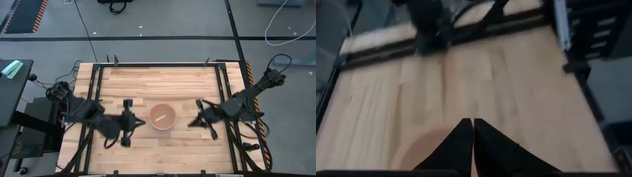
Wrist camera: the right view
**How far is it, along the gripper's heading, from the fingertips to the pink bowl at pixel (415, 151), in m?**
0.286 m.

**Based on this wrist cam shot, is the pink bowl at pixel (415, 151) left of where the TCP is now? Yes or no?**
Yes.

